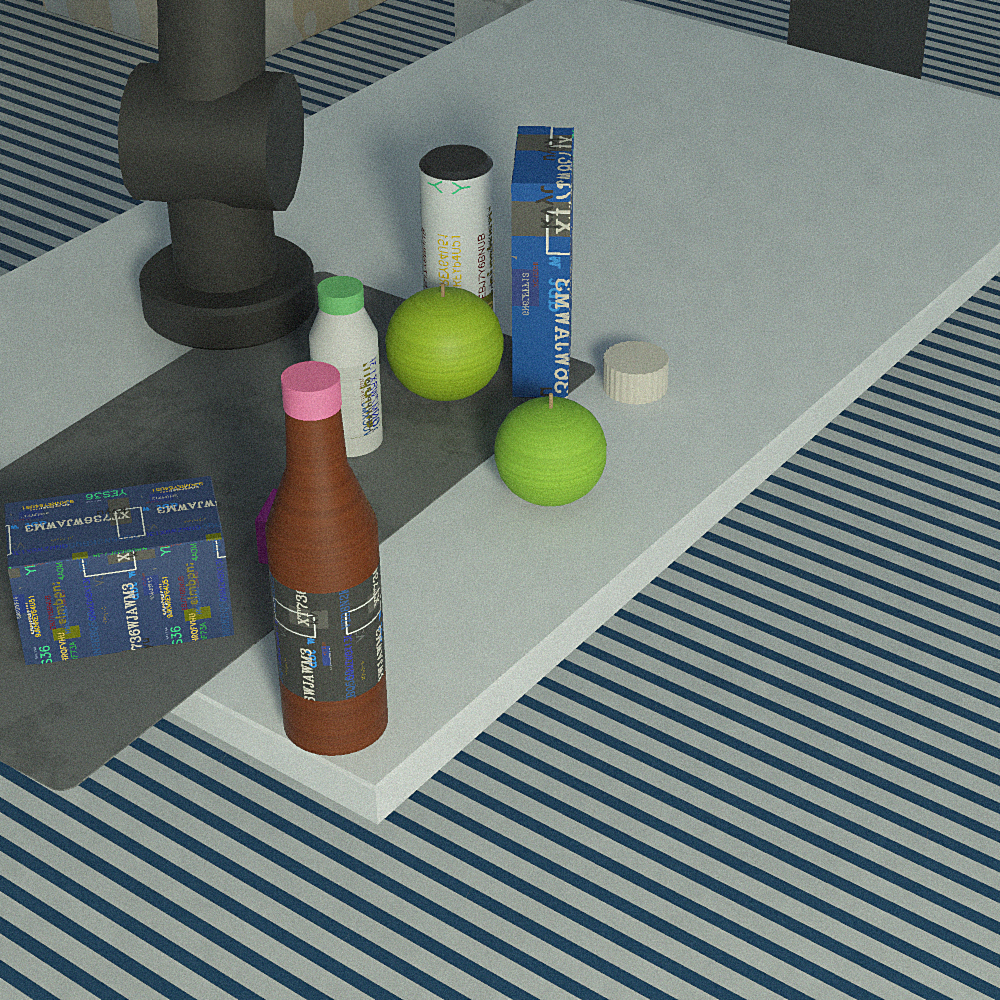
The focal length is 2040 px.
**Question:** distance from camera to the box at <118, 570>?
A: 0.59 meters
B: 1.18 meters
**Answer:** B

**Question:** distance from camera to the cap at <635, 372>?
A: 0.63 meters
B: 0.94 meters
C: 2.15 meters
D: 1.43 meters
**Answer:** D

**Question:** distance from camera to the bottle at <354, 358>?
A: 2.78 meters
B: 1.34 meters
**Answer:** B

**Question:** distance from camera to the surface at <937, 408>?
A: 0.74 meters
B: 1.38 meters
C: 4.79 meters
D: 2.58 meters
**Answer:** D

